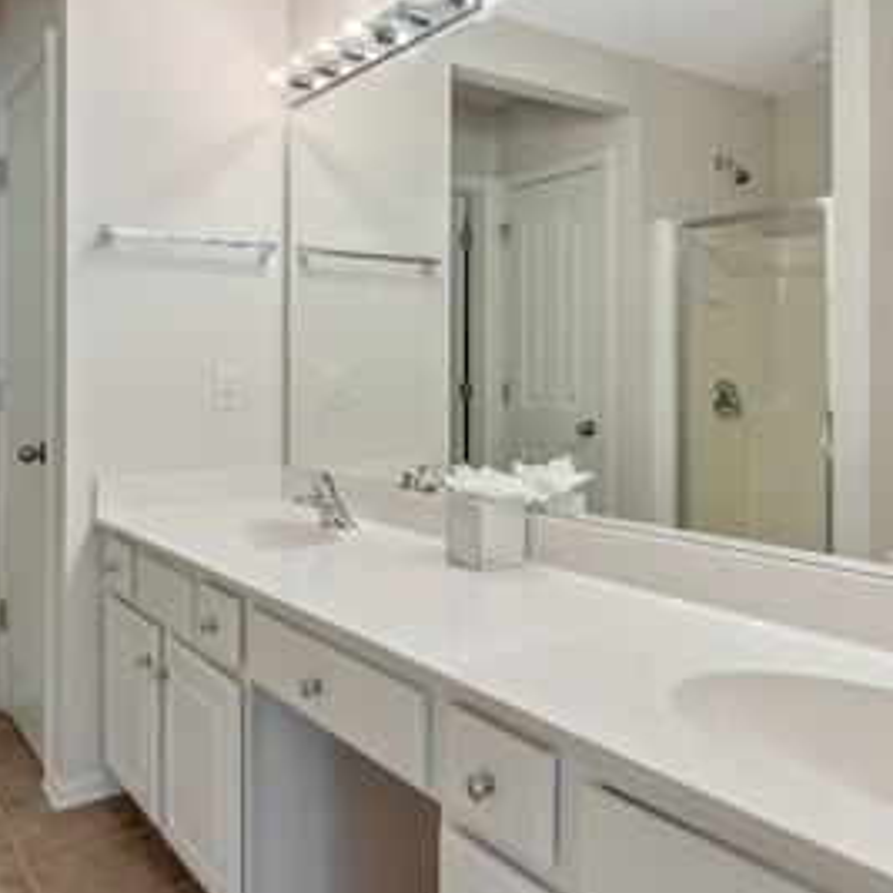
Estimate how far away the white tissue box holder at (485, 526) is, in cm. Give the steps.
Opposite edges: (444, 531), (527, 531)
Physical size ≈ 15.9 cm
Size in the image = 527 - 444 = 83 px
Focal length ≈ 920 px
Depth = focal length · physical size / size in the image = 920 · 15.9 / 83 = 176.2 cm
